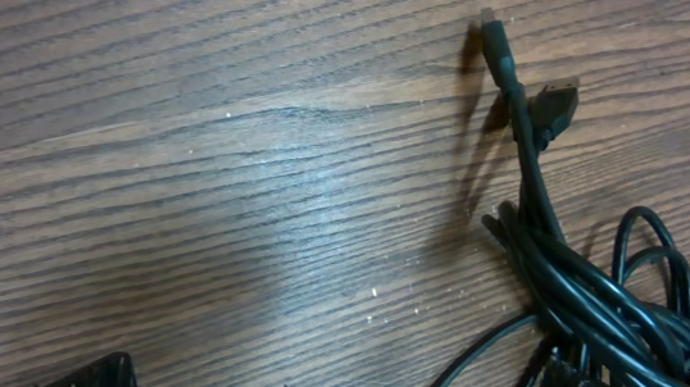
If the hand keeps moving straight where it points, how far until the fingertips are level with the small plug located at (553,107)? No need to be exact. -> 107 millimeters
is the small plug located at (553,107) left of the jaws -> No
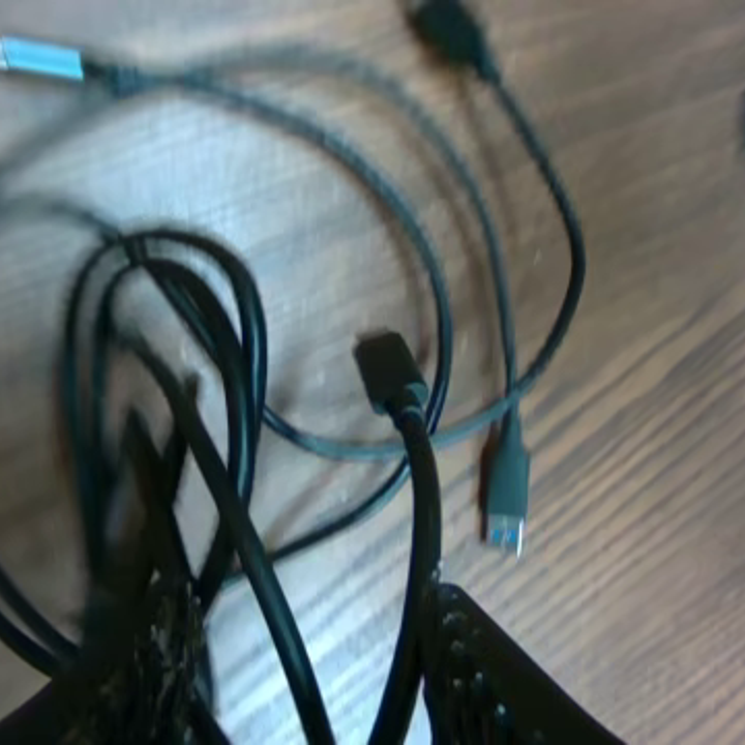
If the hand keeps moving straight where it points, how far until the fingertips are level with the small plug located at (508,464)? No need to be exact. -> 132 millimeters
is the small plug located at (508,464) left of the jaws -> No
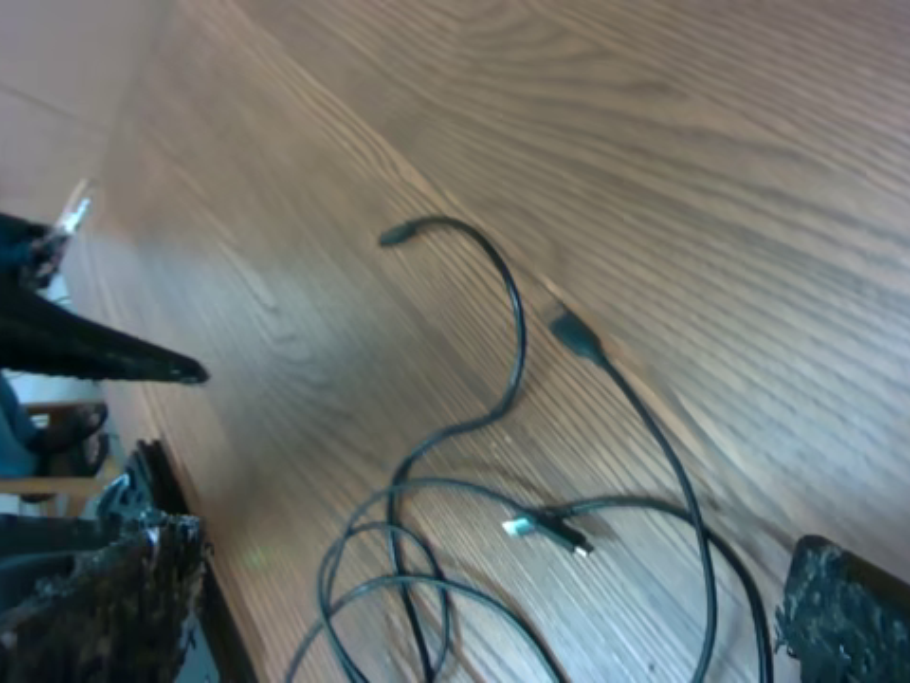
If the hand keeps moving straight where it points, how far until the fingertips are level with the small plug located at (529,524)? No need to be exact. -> 185 millimeters
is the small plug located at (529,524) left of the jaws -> No
